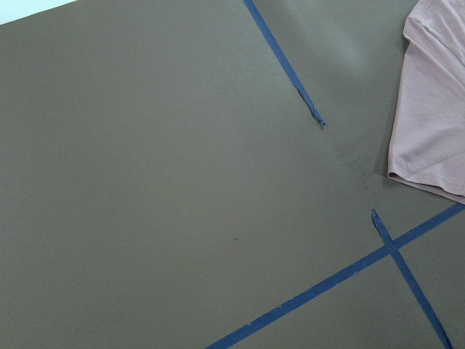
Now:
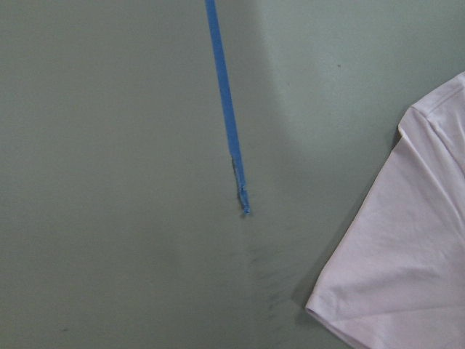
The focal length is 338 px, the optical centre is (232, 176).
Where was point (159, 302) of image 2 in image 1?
[289, 201]
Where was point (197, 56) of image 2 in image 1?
[241, 20]
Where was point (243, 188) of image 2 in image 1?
[313, 109]
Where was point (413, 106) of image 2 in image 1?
[409, 16]
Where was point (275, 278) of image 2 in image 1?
[359, 162]
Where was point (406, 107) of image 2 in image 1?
[404, 18]
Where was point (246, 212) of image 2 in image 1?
[323, 124]
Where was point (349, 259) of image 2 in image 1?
[403, 135]
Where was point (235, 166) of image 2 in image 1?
[302, 95]
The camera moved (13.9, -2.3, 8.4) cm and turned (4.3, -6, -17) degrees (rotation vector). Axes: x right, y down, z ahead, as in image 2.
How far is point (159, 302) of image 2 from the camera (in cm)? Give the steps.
Match in image 1: (289, 201)
Lens distortion: small
Corrected for the turn = (289, 201) rotated by (-4.3, 6, 17) degrees = (312, 249)
Shift in x = 312 − 159 = 153 px
Pixels from centre = 312 − 232 = 80 px
Depth = (focal length × move right − pixels from centre × move ahead) / shift = (338 × 13.9 − 80 × 8.4) / 153 = (4698.2 − 672) / 153 = 4026.2 / 153 = 26.3 cm
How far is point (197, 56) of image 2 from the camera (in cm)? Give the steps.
Match in image 1: (241, 20)
Lens distortion: small
Corrected for the turn = (241, 20) rotated by (-4.3, 6, 17) degrees = (316, 62)
Shift in x = 316 − 197 = 119 px
Pixels from centre = 316 − 232 = 84 px
Depth = (focal length × move right − pixels from centre × move ahead) / shift = (338 × 13.9 − 84 × 8.4) / 119 = (4698.2 − 705.6) / 119 = 3992.6 / 119 = 33.6 cm
